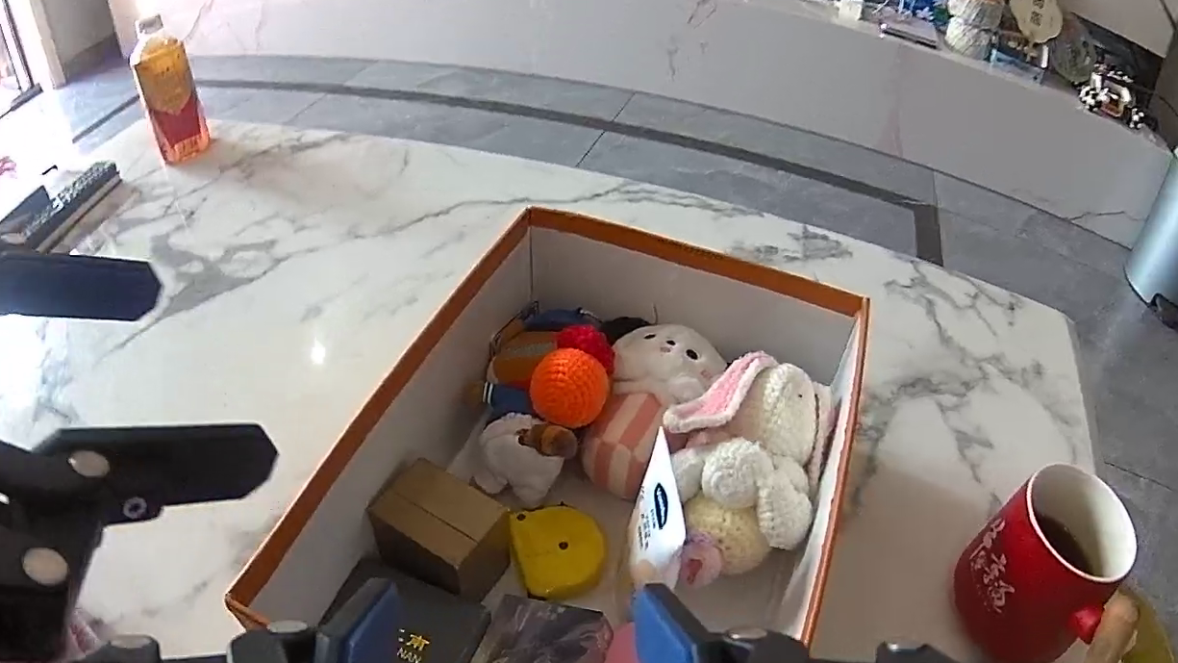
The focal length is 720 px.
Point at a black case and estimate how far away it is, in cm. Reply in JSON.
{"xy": [427, 640], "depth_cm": 33.4}
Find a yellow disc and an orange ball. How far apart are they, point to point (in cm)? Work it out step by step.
Yellow disc: at (557, 548), depth ~ 38.1 cm
Orange ball: at (568, 385), depth ~ 37.1 cm
Gap in the image plane ~ 8.7 cm
Depth gap = 38.1 - 37.1 = 1.0 cm
Distance = sqrt(gap in the image plane**2 + depth gap**2) = sqrt(8.7**2 + 1.0**2) = 8.8 cm
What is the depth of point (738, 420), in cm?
36.3
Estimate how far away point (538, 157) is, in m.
1.503
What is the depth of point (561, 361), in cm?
37.6
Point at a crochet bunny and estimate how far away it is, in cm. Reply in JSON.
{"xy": [754, 443], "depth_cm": 35.7}
